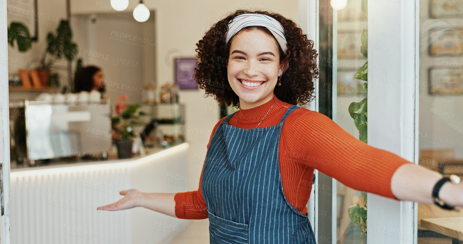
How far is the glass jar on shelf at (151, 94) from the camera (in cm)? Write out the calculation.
Opposite edges: (150, 83), (150, 104)
Actual size ≈ 24.9 cm
Apparent size = 104 - 83 = 21 px
Focal length ≈ 360 px
Distance = focal length * actual size / apparent size = 360 * 24.9 / 21 = 426.9 cm
